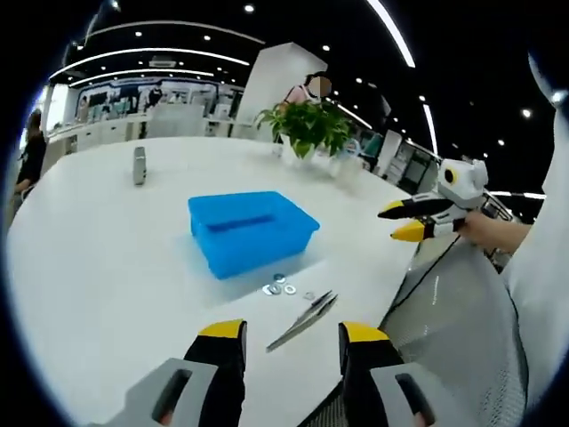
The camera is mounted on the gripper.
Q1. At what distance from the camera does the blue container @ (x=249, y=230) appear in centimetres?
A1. 30.6 cm

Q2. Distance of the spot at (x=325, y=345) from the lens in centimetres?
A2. 17.7 cm

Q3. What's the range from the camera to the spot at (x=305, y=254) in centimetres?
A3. 30.3 cm

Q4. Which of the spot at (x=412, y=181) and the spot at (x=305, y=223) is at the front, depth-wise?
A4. the spot at (x=305, y=223)

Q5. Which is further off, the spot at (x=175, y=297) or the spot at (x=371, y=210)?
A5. the spot at (x=371, y=210)

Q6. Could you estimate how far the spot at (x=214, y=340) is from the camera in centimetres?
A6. 7.7 cm

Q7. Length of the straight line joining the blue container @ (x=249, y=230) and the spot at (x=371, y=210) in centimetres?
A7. 47.8 cm

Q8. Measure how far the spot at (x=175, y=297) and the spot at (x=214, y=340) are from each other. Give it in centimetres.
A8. 12.8 cm

